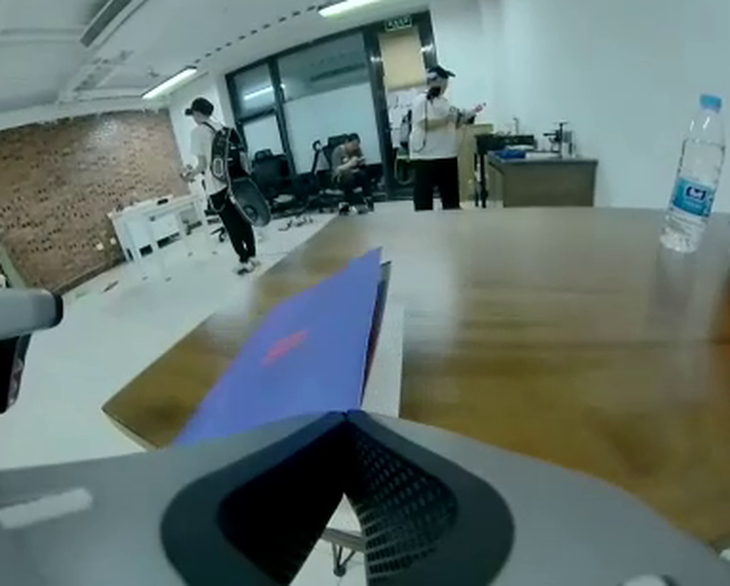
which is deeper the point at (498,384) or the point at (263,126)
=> point at (263,126)
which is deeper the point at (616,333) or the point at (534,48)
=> point at (534,48)
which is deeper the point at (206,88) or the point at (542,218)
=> point at (206,88)
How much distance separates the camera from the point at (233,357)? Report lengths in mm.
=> 264
